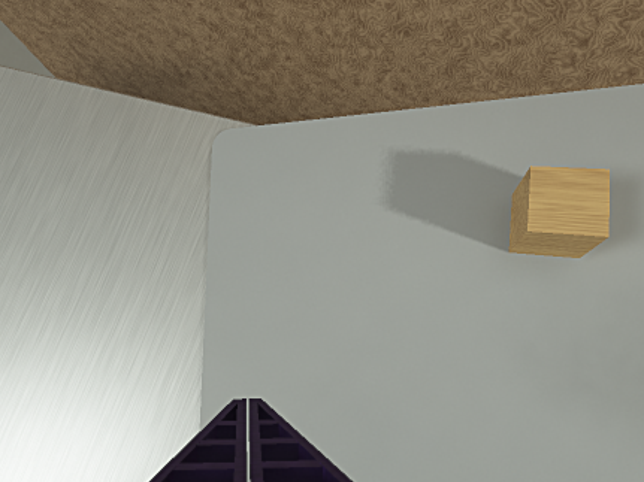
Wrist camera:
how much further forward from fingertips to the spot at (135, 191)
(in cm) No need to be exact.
Roughly 22 cm ahead of the tips.
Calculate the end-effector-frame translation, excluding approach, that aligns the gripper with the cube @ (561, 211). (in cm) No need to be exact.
Move 16 cm right and 6 cm up to align with the cube @ (561, 211).
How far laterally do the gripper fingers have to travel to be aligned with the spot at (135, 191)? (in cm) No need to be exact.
Looks like 8 cm left.
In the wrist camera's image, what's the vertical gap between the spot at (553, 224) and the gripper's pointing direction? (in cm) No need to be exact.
5 cm up in the tool frame.
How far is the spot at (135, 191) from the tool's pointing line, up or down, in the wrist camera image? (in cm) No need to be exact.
7 cm up in the tool frame.
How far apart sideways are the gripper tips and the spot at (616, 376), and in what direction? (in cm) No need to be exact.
20 cm right, roughly.
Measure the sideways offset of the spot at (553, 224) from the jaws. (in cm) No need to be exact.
Close to 16 cm right.
